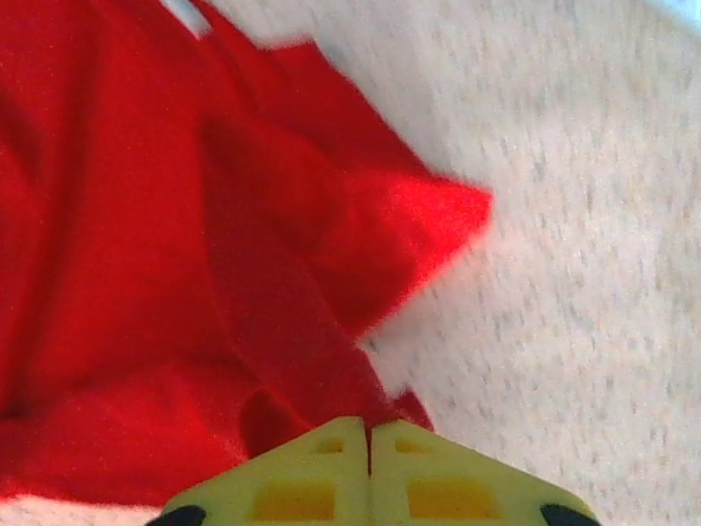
Quick sanity check: the spot at x=64, y=419 more than 16 centimetres out from the camera? Answer: yep
Estimate the distance between the camera and the spot at x=196, y=358. Spell it out. Answer: twenty-four centimetres
Estimate the distance between the camera and the spot at x=508, y=232. Spell it out. Answer: twenty-three centimetres
